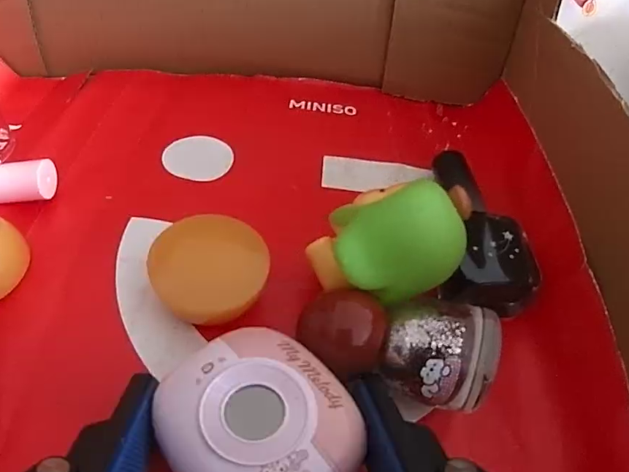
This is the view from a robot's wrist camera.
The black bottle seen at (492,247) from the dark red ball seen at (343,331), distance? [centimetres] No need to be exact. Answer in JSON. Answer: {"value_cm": 6}
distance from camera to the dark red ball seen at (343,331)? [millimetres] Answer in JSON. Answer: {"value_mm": 118}
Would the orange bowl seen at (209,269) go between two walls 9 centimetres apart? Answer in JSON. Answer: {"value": true}
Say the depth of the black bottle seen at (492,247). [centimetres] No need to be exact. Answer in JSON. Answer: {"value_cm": 14}
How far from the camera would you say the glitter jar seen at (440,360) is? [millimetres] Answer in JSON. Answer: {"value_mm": 107}
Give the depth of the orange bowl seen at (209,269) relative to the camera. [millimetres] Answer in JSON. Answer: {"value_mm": 134}
